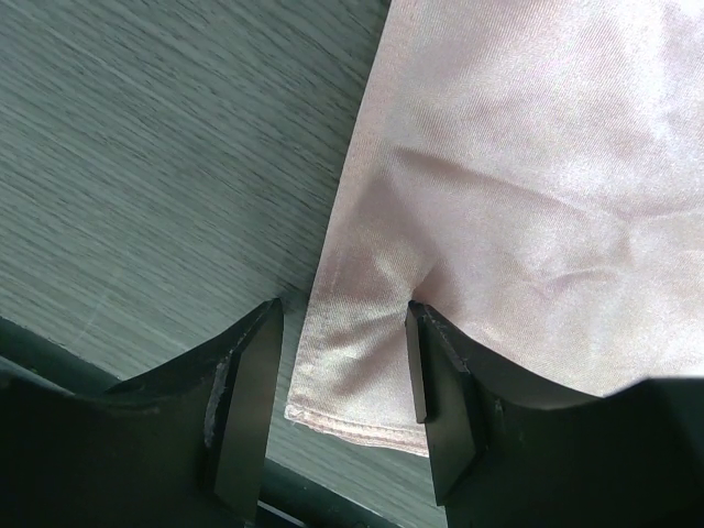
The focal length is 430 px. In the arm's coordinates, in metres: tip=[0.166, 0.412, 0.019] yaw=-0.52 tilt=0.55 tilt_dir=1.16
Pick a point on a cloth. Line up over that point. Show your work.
Cloth: pixel (521, 191)
Spot straight below the gripper: (346, 312)
Offset right in the picture ≈ 0.056 m
Offset up in the picture ≈ 0.043 m
Picture right, in the arm's axes = (cos(yaw), sin(yaw)) = (cos(-0.52), sin(-0.52)) = (0.868, -0.497)
Picture up, in the arm's axes = (-sin(yaw), cos(yaw)) = (0.497, 0.868)
Move = offset right * picture right + offset up * picture up = 0.056 * (0.868, -0.497) + 0.043 * (0.497, 0.868) = (0.070, 0.009) m
Target = tip + move = (0.166, 0.412) + (0.070, 0.009) = (0.236, 0.421) m
Length of the move = sqrt(0.070^2 + 0.009^2) = 0.071 m
Already lined up (within 0.02 m)? 0.071 >= 0.02, so no
